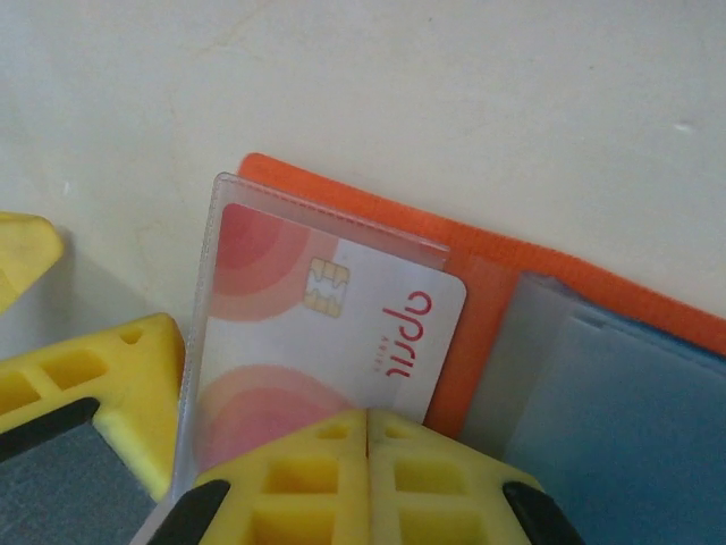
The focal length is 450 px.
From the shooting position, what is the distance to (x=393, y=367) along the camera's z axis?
89 mm

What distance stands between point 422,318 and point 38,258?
136 millimetres

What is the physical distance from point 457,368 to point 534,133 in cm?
4.5

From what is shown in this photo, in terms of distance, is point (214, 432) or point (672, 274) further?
point (214, 432)

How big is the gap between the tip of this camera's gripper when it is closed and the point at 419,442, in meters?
0.020

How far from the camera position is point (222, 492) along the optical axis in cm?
6.1

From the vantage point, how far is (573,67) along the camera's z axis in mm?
72

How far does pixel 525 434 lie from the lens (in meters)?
0.078

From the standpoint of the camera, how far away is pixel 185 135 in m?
0.120

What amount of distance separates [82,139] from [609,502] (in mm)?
170

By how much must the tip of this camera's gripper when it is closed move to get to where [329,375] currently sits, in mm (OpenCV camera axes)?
(-8, -12, 1)

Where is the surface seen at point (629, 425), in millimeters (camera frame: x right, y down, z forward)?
(42, 24, 69)

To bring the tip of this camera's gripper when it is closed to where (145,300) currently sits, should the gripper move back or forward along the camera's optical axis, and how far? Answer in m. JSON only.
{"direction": "forward", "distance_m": 0.047}

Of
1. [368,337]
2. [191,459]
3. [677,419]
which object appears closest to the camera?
[677,419]

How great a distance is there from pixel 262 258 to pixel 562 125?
0.203 feet

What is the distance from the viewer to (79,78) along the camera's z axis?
0.139 meters

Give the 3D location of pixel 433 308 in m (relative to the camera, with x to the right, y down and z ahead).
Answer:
(0.014, 0.007, 0.085)

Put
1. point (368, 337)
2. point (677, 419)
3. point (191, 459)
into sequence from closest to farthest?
1. point (677, 419)
2. point (368, 337)
3. point (191, 459)

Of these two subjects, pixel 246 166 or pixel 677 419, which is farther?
pixel 246 166

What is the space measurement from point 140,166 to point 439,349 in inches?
4.07

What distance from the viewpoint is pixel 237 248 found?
0.096 meters

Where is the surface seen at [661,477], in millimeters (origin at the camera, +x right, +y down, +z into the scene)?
(47, 32, 68)

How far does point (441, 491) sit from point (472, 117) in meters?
0.065

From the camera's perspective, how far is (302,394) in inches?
3.85

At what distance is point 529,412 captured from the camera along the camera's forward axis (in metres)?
0.077

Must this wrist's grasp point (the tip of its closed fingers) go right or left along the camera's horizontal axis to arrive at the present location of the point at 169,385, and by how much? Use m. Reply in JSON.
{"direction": "left", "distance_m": 0.044}
